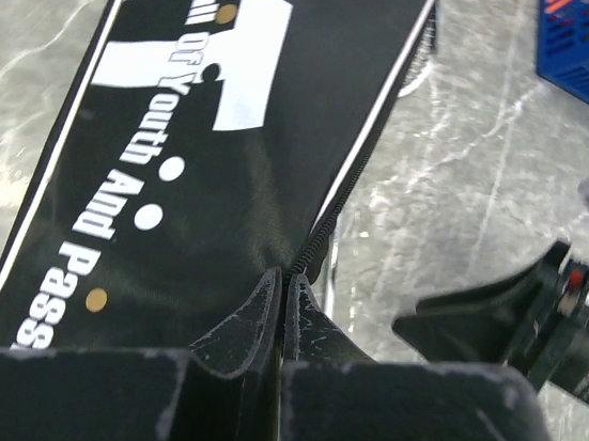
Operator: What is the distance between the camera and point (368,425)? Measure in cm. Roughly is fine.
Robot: 3 centimetres.
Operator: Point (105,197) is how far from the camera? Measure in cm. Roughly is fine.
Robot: 18 centimetres.
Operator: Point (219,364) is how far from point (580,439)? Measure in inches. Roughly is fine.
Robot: 25 inches.
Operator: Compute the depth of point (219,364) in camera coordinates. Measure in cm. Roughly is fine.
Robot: 7 centimetres.
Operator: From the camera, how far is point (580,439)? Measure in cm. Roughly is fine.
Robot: 51 centimetres.
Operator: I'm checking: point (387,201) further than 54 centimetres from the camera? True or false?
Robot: False.
